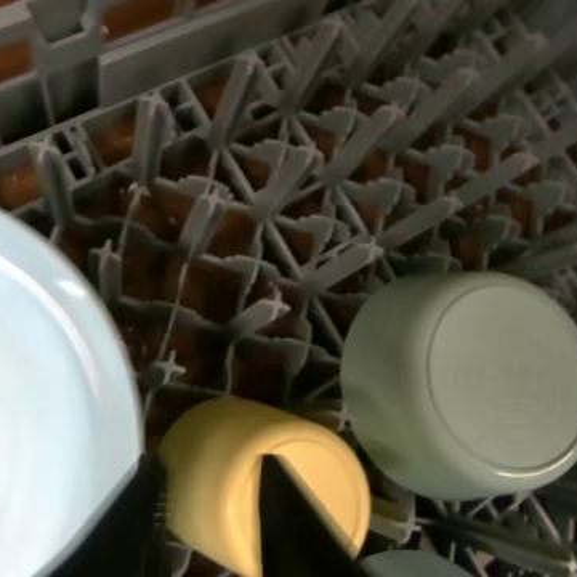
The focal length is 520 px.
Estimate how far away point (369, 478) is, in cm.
27.6
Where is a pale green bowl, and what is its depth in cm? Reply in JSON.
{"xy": [473, 385], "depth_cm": 22.2}
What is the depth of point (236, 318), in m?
0.292
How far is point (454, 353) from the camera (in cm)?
22.4
